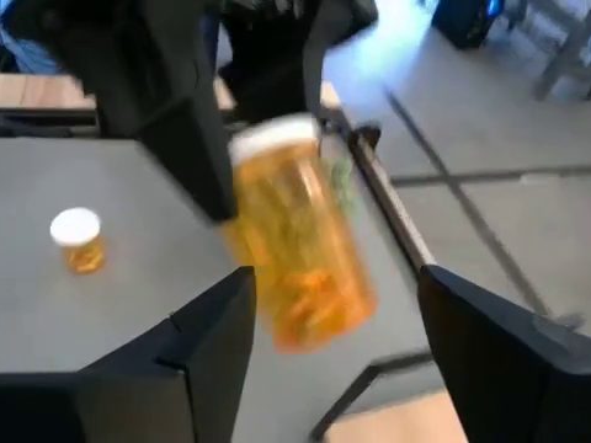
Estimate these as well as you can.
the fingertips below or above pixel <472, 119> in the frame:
below
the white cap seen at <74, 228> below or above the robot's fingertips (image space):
above
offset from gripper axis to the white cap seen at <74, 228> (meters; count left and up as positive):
+0.252, -0.098
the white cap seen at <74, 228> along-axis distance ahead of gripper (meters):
0.288
